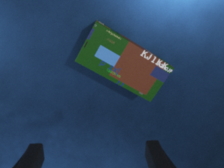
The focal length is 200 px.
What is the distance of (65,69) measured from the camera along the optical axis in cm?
28.0

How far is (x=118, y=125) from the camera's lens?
31.4 cm

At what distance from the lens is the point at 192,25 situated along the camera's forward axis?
0.27 metres

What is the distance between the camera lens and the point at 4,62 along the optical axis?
27.2 centimetres

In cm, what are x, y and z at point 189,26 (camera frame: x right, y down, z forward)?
(10.3, -7.6, 26.9)

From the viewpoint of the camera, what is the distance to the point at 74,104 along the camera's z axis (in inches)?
11.76

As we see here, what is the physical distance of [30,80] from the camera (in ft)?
0.93

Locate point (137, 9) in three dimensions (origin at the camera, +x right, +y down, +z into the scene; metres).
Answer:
(0.033, -0.095, 0.259)

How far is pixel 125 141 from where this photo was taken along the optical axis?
32.5cm

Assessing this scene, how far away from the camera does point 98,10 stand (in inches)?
10.09

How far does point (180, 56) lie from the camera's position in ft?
0.93

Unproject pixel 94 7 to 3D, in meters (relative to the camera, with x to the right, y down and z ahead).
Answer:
(-0.022, -0.096, 0.255)
